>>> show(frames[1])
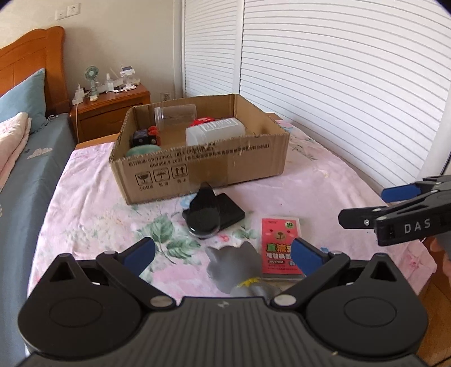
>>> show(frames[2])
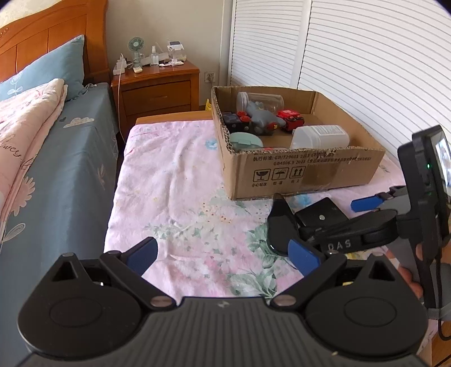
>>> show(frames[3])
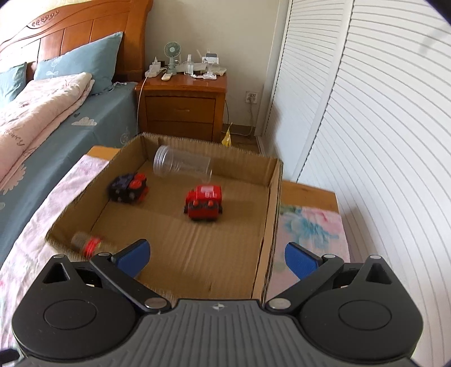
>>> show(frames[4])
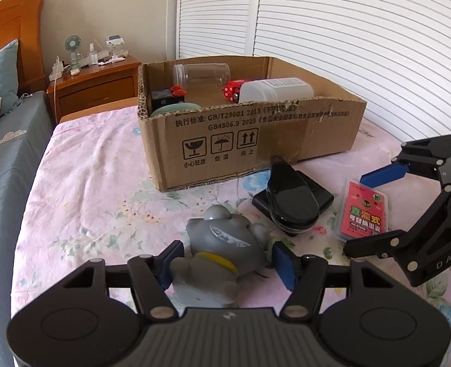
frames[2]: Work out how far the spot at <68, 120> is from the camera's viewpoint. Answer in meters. 0.634 m.
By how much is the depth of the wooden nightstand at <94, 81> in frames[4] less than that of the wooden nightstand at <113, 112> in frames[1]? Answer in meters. 0.153 m.
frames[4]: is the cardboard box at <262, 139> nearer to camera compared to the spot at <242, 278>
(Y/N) N.
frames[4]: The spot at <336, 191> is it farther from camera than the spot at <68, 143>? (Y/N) N.
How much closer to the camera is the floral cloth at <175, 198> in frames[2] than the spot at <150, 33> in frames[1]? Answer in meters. 0.839 m.
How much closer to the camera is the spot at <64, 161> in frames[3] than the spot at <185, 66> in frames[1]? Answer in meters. 0.785 m.
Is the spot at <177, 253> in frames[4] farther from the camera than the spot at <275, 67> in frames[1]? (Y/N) N.
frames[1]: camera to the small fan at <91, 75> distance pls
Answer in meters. 0.956 m.
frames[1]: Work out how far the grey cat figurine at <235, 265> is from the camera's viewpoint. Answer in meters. 0.176 m.
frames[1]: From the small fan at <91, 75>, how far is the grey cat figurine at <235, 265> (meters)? 1.358 m.
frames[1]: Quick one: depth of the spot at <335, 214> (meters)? 0.275 m.
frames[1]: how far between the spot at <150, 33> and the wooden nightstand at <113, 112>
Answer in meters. 0.689 m.
